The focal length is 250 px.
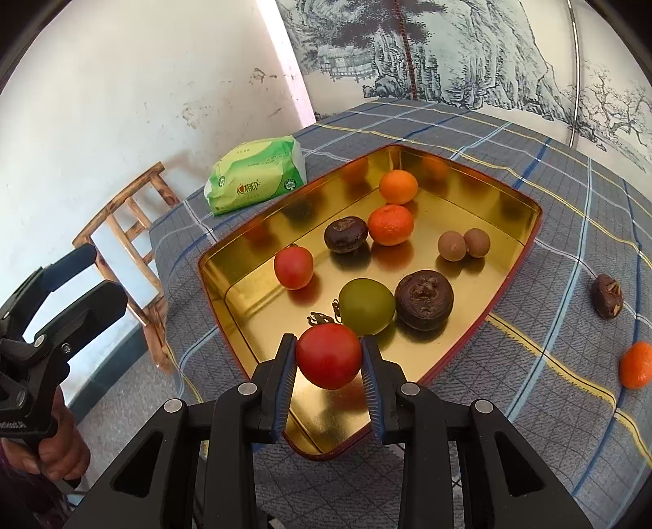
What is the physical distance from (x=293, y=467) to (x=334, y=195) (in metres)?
0.23

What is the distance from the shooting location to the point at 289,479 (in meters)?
0.12

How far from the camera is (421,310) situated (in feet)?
0.49

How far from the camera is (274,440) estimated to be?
0.07 metres

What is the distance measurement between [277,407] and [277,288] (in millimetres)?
148

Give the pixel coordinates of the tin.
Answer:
(526,244)

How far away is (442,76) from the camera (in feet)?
1.59

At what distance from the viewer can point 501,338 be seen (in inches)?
5.52

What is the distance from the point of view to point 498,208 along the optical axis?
0.603 feet

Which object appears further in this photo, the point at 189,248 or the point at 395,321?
the point at 189,248

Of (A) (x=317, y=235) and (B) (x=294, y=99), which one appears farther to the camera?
(B) (x=294, y=99)

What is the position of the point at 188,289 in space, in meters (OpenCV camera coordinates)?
(-0.140, 0.014, 0.226)

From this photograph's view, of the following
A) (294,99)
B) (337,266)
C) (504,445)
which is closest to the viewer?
(504,445)

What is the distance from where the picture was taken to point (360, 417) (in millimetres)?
136

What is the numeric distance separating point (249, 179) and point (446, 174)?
0.22 meters

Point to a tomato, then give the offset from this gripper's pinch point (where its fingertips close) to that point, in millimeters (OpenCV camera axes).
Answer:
(329,356), offset (0, -2, -25)

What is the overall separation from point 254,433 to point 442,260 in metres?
0.19

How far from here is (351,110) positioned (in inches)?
21.33

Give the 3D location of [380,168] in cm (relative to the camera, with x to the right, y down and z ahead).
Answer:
(5.9, -11.8, 25.2)
